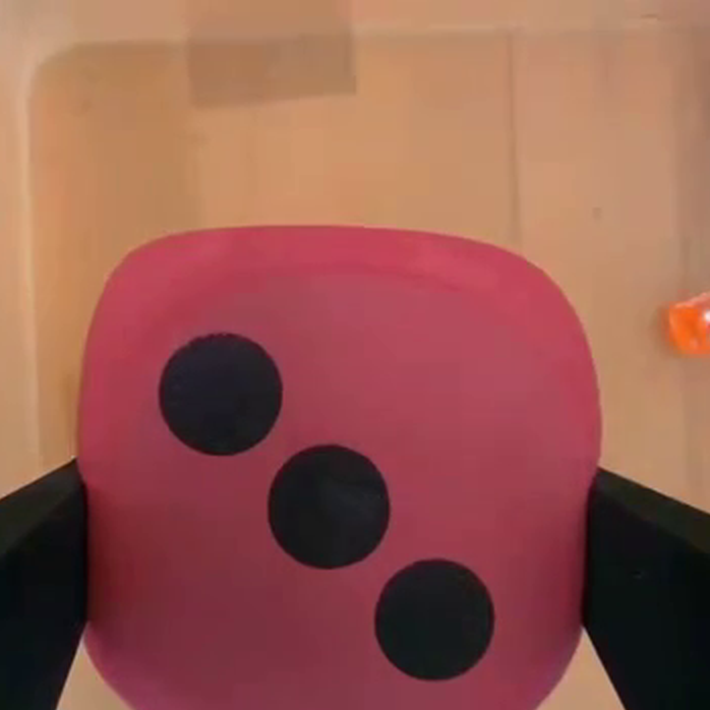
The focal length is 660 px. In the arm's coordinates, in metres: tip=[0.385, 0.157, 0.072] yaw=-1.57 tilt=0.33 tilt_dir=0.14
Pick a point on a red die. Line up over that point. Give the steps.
Red die: at (338, 468)
Going straight down, the gripper lands at: (332, 482)
Error right in the image ≈ 0.000 m
Error up in the image ≈ 0.005 m
Image right, in the arm's axes = (cos(yaw), sin(yaw)) = (cos(-1.57), sin(-1.57)) = (0.001, -1.000)
Image up, in the arm's axes = (-sin(yaw), cos(yaw)) = (1.000, 0.001)
Move = error right × image right + error up × image up = 0.000 × (0.001, -1.000) + 0.005 × (1.000, 0.001) = (0.005, 0.000) m
New position = tip + move = (0.385, 0.157) + (0.005, 0.000) = (0.390, 0.157) m
Distance to move = √(0.005² + 0.000²) = 0.005 m
Lined up to begin with (within 0.02 m)? 0.005 < 0.02, so yes
